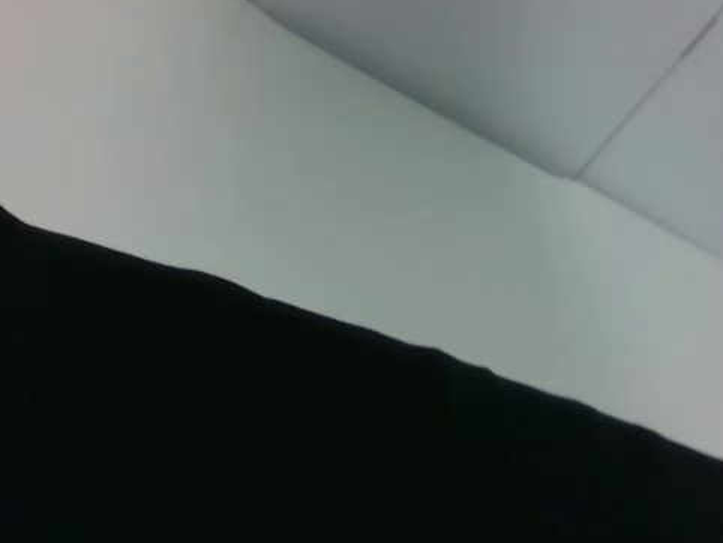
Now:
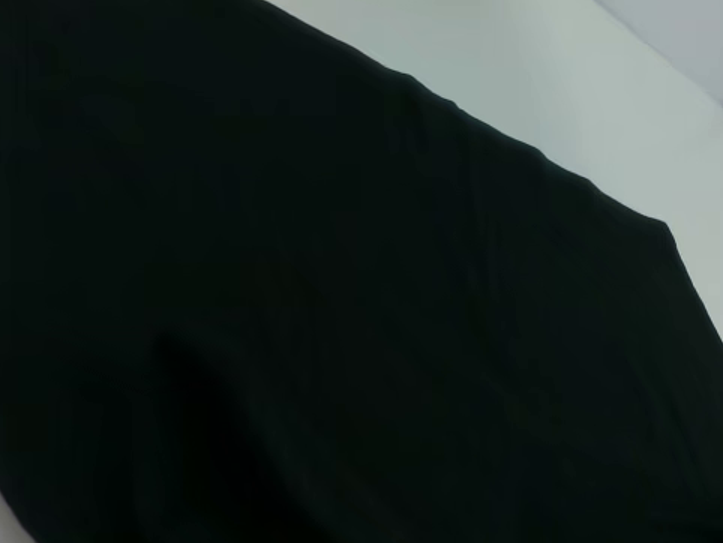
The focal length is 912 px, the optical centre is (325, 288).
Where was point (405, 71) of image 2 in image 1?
[430, 344]
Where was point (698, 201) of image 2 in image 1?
out of view
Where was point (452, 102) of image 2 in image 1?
[485, 369]
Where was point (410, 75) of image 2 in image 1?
[435, 348]
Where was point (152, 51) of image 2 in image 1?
[137, 383]
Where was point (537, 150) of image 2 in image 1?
[586, 405]
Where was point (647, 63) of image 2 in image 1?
[710, 274]
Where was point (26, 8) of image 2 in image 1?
out of view
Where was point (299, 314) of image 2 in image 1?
out of view
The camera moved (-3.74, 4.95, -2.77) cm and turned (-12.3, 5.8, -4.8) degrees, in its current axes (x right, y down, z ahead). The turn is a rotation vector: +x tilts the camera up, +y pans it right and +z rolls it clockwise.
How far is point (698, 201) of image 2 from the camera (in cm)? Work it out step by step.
In image 1: out of view, so can't triangulate
Depth by eye ≈ 80.4 cm
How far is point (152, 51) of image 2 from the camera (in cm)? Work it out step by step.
In image 1: (137, 383)
Lens distortion: small
Without the rotation = (137, 383) rotated by (12.3, -5.8, 4.8) degrees = (38, 166)
Disparity in y = 166 − 51 = 115 px
Pixels from centre = 166 − 288 = -122 px
Depth = (focal length × move down − pixels from centre × move ahead) ÷ disparity = (912 × 4.95 − (-122) × (-2.77)) ÷ 115 = (4514.4 − 337.94) ÷ 115 = 4176.46 ÷ 115 = 36.3 cm
